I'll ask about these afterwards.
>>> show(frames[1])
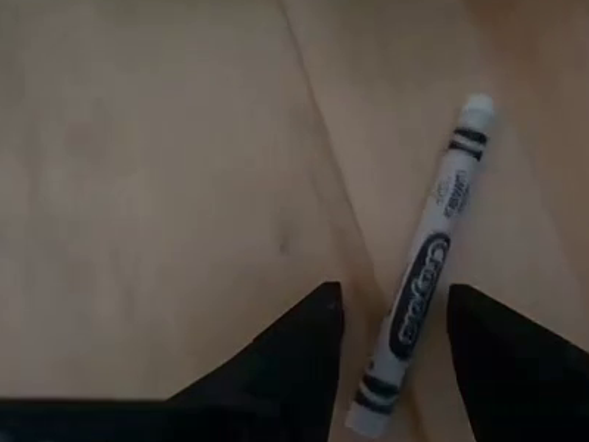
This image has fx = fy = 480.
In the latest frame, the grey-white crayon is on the right.
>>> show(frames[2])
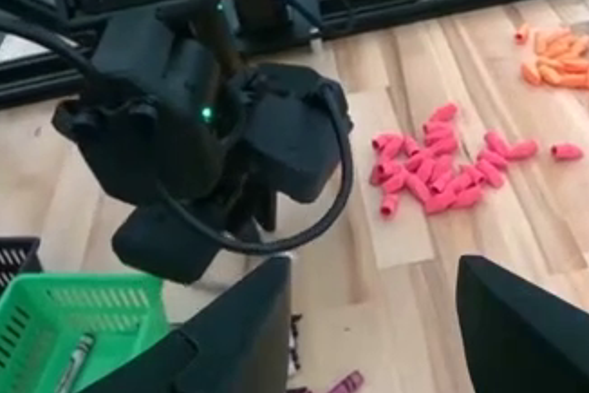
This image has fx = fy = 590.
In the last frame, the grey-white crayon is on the left.
